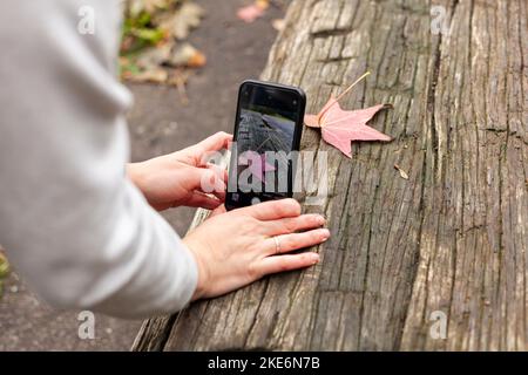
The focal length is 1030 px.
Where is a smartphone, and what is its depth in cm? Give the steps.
Position in the image: (264, 143)
Edges: (251, 204), (276, 83)
Size in the image = √((276 − 251)² + (204 − 83)²) = 124 px
Actual size ≈ 14.1 cm
Distance from the camera = focal length × actual size ÷ size in the image = 1030 × 14.1 ÷ 124 = 117.1 cm
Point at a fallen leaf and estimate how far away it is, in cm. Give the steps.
Position in the image: (346, 123)
Edges: (304, 120), (391, 138)
Size in the image = √((391 − 304)² + (138 − 120)²) = 89 px
Actual size ≈ 10.9 cm
Distance from the camera = focal length × actual size ÷ size in the image = 1030 × 10.9 ÷ 89 = 126.1 cm
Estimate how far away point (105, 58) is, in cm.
88.7
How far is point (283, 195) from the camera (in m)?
1.16
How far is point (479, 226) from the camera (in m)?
1.12
